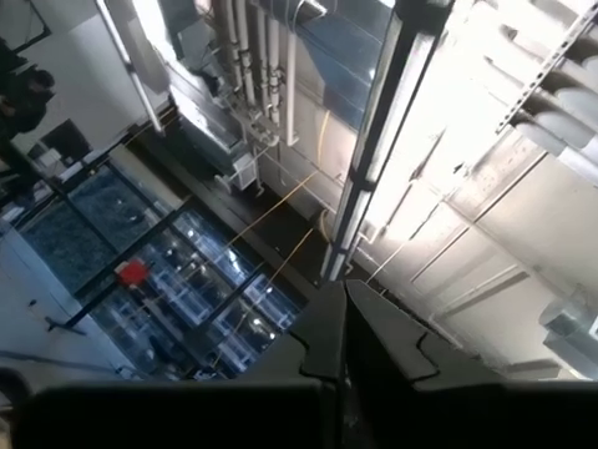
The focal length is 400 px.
Which lies at a shorter distance from the camera: the surface at column 268, row 140 or the surface at column 513, row 177? Answer: The surface at column 513, row 177, I think.
How far away from the viewer does the surface at column 236, row 307 sit? Answer: Its depth is about 4.57 m.
Out of the surface at column 368, row 149 and the surface at column 218, row 57, which is closer in? Answer: The surface at column 368, row 149.
What's the 3D distance the surface at column 236, row 307 to the surface at column 69, row 105? Answer: Looks like 2.67 m.
Report the point-to-point distance between the surface at column 411, row 260 and the surface at column 513, row 177. Answer: About 1.50 m.
How far is the surface at column 268, row 140 away from the surface at column 218, row 57? Answer: The distance is about 0.88 m.
Find the distance between the surface at column 411, row 260 and the camera. Answer: Depth: 3.85 m.
Please report the distance between the lens and the surface at column 69, row 105. Answer: That's 4.02 m.
